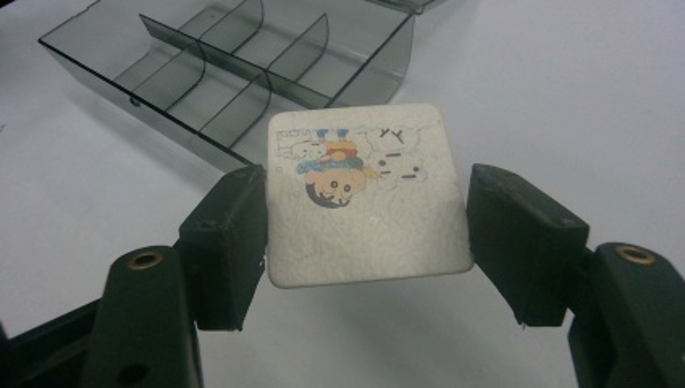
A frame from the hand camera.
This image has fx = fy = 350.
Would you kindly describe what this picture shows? Two dark gripper fingers hold a pale square printed with a cartoon figure above a whitish surface, with a clear, divided plastic container behind it.
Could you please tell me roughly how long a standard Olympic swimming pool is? A standard Olympic swimming pool is 50 metres long.
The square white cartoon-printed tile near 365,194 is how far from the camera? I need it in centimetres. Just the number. 9.5
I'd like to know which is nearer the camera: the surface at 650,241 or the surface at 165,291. surface at 165,291
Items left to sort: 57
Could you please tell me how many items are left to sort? 57 items
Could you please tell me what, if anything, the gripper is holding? The gripper is holding a flat, whitish square with rounded corners and a cartoon print, which appears upside down.
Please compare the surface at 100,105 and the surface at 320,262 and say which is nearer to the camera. surface at 320,262
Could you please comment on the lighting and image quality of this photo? The lighting is rather dim and uneven, and the image looks a little soft and grainy.
